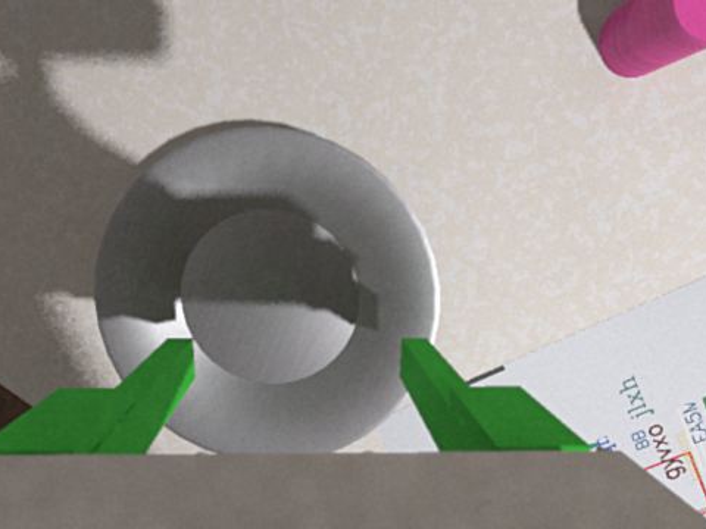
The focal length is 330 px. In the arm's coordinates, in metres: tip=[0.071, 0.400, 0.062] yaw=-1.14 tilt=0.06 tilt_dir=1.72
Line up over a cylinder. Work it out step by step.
Cylinder: pixel (669, 31)
Going straight down, the gripper lands at: (304, 325)
Error right in the picture ~ 0.152 m
Error up in the picture ~ 0.138 m
Picture right, in the arm's axes = (cos(yaw), sin(yaw)) = (cos(-1.14), sin(-1.14)) = (0.418, -0.909)
Picture up, in the arm's axes = (-sin(yaw), cos(yaw)) = (0.909, 0.418)
Move = error right * picture right + error up * picture up = 0.152 * (0.418, -0.909) + 0.138 * (0.909, 0.418) = (0.189, -0.080) m
Target = tip + move = (0.071, 0.400) + (0.189, -0.080) = (0.260, 0.320) m
Distance to move = sqrt(0.189**2 + (-0.080)**2) = 0.205 m
Already lined up (within 0.02 m)? 0.205 >= 0.02, so no
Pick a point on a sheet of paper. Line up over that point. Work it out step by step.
Sheet of paper: pixel (672, 391)
Going straight down, the gripper lands at: (304, 325)
Error right in the picture ~ 0.213 m
Error up in the picture ~ -0.037 m
Picture right, in the arm's axes = (cos(yaw), sin(yaw)) = (cos(-1.14), sin(-1.14)) = (0.418, -0.909)
Picture up, in the arm's axes = (-sin(yaw), cos(yaw)) = (0.909, 0.418)
Move = error right * picture right + error up * picture up = 0.213 * (0.418, -0.909) + (-0.037) * (0.909, 0.418) = (0.055, -0.209) m
Target = tip + move = (0.071, 0.400) + (0.055, -0.209) = (0.126, 0.191) m
Distance to move = sqrt(0.055**2 + (-0.209)**2) = 0.216 m
Already lined up (within 0.02 m)? 0.216 >= 0.02, so no
